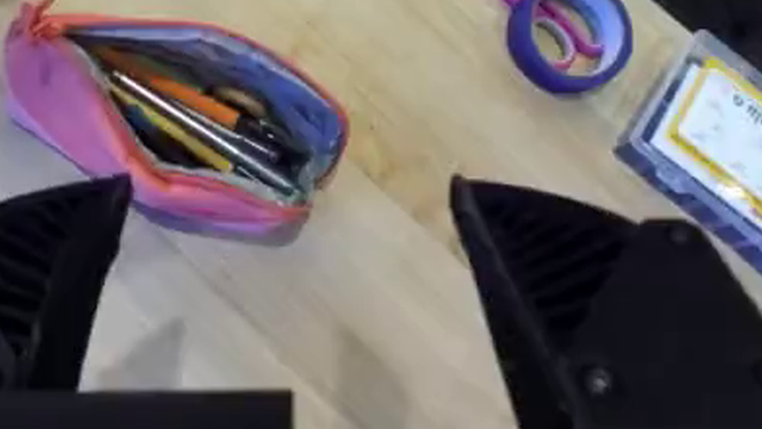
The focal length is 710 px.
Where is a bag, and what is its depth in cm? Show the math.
Location: (204, 198)
Edges: (13, 19), (312, 192)
Apparent span = sqrt((312 - 13)**2 + (192 - 19)**2) = 345 px
Real span ~ 21.2 cm
Depth = focal length * real span / apparent span = 710 * 21.2 / 345 = 43.6 cm
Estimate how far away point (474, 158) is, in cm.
54.3
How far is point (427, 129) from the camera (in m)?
0.543
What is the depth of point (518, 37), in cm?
56.6
